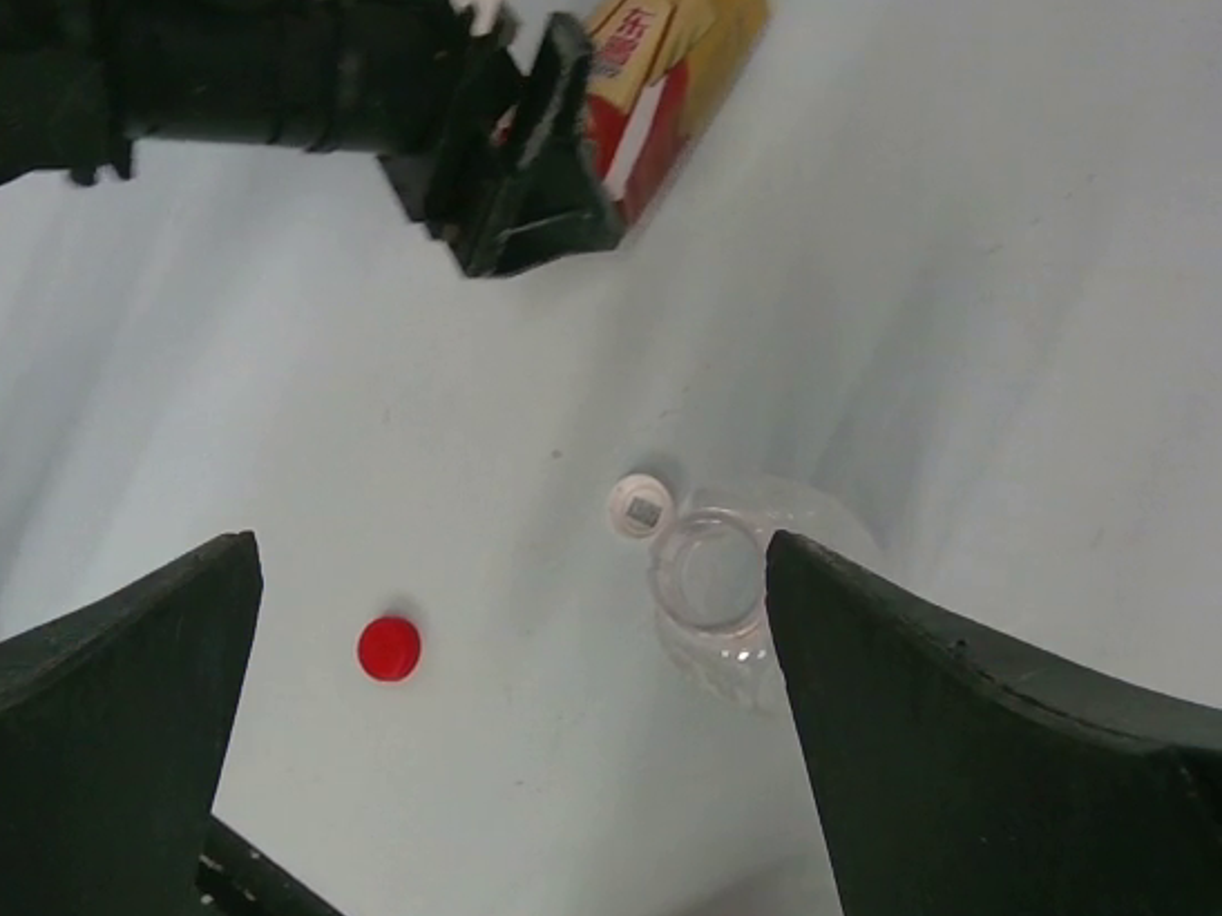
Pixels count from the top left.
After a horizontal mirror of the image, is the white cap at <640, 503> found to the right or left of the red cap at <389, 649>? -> Left
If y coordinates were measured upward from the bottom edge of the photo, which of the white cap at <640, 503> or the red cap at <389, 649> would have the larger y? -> The white cap
